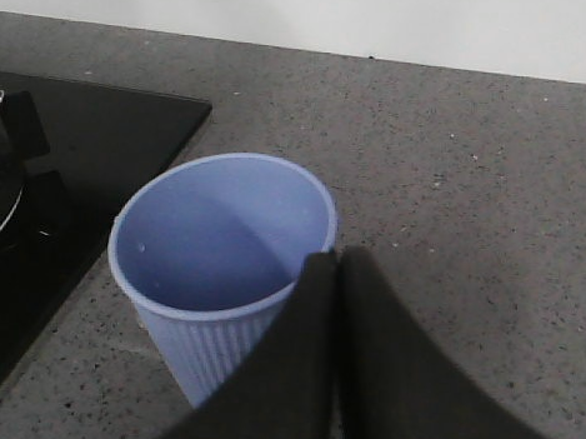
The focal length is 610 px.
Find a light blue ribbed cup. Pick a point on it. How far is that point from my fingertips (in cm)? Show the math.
Where the fingertips would meet: at (346, 296), depth ≈ 11.7 cm
Light blue ribbed cup: at (209, 245), depth ≈ 26.8 cm
Ahead = object depth − fingertip depth = 26.8 − 11.7 = 15.1 cm
Right of the fingertips ≈ -5.9 cm
Down from the fingertips ≈ 1.9 cm
Total distance = √(ahead² + right² + down²) = √(15.1² + (-5.9)² + 1.9²) = 16.3 cm
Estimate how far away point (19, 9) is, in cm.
60.2
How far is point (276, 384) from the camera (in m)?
0.071
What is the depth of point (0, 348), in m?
0.304
